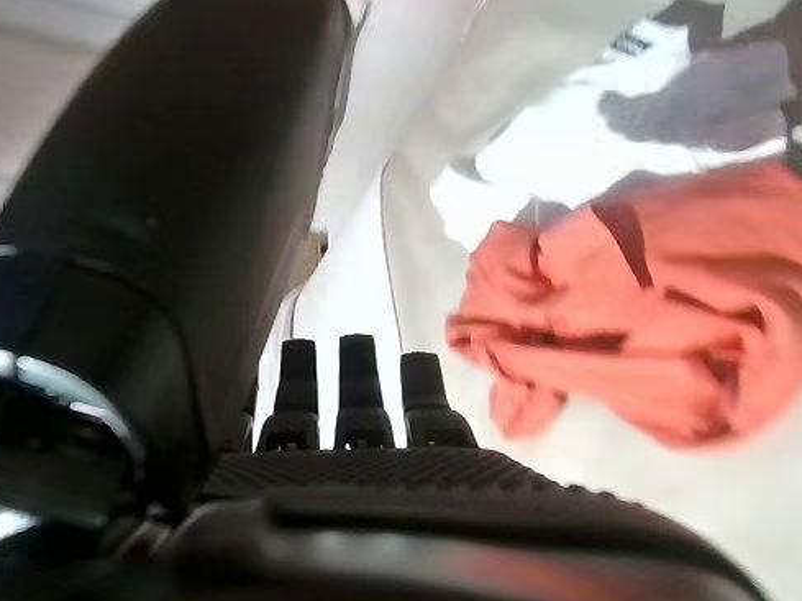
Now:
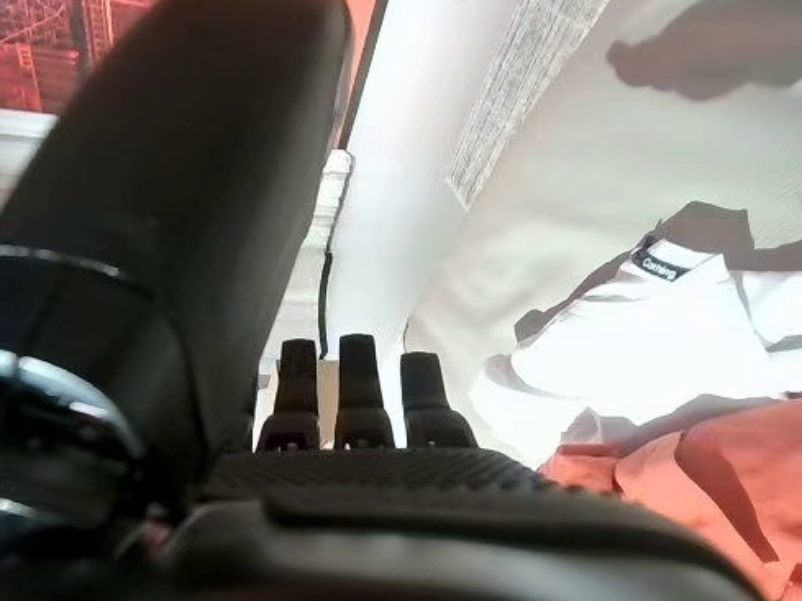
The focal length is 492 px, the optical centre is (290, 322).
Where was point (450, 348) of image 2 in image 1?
[425, 178]
